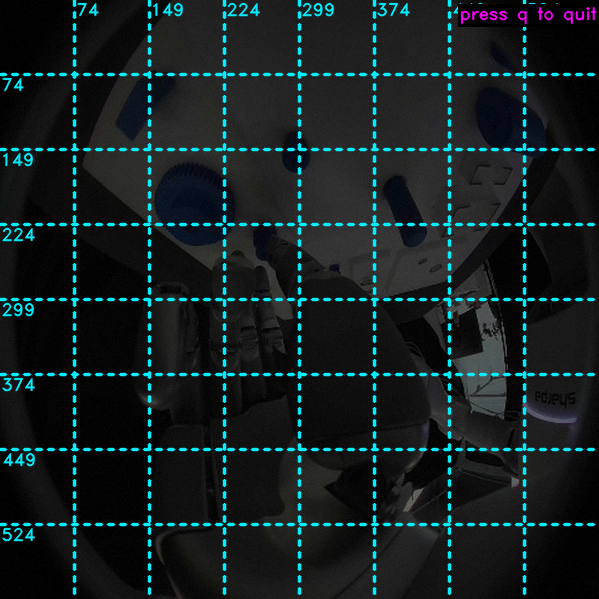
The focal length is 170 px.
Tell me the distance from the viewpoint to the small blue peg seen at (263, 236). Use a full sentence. From where the picture was taken, the small blue peg seen at (263, 236) is about 13.5 cm away.
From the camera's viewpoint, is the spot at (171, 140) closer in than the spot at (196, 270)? yep
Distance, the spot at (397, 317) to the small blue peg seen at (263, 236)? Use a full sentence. The Euclidean distance from the spot at (397, 317) to the small blue peg seen at (263, 236) measures 56.7 cm.
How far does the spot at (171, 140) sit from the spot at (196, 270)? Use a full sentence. Measured in 3D, the distance from the spot at (196, 270) to the spot at (171, 140) is 14.3 cm.
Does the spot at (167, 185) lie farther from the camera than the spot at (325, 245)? nope
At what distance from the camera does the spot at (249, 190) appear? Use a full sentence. The spot at (249, 190) lies at roughly 10.9 cm from the camera.
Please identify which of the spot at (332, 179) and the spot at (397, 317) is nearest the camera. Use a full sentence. Between the spot at (332, 179) and the spot at (397, 317), the lens is nearest to the spot at (332, 179).
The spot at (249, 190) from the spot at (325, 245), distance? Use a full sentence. The direct distance between the spot at (249, 190) and the spot at (325, 245) works out to 9.3 cm.
